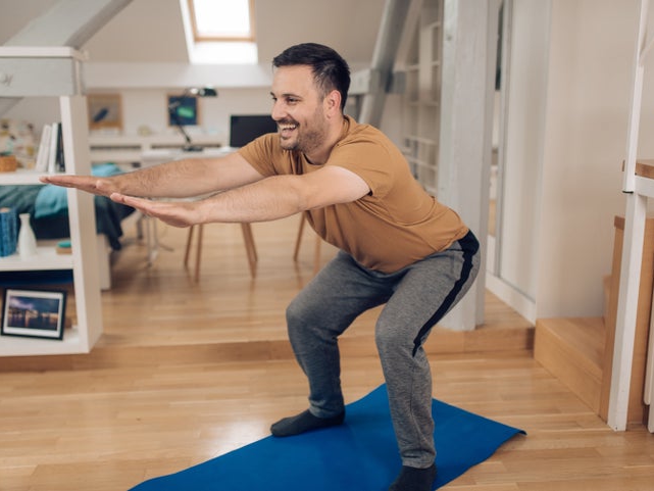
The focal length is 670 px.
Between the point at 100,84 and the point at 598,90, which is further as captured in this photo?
the point at 100,84

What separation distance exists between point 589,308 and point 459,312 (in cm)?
62

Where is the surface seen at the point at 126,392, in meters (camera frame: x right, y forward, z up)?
(-0.86, 2.83, -0.63)

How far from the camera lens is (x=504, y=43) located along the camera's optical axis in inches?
139

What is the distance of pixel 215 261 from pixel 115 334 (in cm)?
159

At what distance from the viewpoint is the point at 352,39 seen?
24.5 ft

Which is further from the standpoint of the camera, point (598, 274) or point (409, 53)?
point (409, 53)

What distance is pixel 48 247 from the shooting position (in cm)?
324

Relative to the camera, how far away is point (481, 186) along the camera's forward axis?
10.1 feet

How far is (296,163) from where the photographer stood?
2153mm

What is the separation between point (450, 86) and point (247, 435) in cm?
174

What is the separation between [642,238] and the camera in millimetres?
2322

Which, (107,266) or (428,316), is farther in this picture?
(107,266)

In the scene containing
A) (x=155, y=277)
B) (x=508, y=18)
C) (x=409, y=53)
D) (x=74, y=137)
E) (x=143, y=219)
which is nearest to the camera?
(x=74, y=137)

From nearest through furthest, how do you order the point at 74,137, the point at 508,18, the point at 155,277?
the point at 74,137 → the point at 508,18 → the point at 155,277

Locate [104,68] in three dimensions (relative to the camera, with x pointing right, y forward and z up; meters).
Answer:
(-2.52, 7.52, 2.00)

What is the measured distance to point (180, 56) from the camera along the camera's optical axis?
7.56 meters

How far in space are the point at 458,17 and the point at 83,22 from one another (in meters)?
1.61

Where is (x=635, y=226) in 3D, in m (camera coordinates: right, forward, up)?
(1.06, 2.32, 0.07)

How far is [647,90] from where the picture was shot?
9.51ft

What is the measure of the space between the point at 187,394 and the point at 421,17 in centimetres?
425

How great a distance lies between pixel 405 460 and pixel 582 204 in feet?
5.30

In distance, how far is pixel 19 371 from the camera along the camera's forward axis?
9.98 feet
